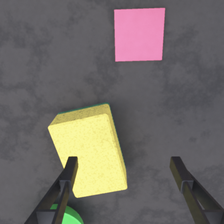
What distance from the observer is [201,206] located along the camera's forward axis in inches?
11.56

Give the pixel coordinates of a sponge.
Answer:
(91, 148)

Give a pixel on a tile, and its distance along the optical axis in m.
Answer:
(138, 34), 0.205 m

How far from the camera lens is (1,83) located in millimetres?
231

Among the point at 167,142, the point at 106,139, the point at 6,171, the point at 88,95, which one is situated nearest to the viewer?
the point at 106,139

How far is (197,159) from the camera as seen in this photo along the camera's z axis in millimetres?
264

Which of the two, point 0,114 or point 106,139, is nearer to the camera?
point 106,139

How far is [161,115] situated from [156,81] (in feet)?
0.14

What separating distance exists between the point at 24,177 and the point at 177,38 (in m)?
0.27

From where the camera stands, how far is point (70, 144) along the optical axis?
0.21 metres

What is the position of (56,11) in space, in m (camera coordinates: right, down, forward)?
(-0.056, -0.102, 0.201)

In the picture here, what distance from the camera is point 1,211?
306 millimetres

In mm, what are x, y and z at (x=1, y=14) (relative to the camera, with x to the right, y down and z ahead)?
(-114, -101, 203)

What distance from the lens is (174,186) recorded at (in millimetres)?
281

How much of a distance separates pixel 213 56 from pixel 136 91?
91mm

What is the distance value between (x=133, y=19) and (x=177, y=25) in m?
0.05

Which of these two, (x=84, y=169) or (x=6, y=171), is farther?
(x=6, y=171)

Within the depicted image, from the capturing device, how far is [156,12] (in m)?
0.20

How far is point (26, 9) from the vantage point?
20.1 cm
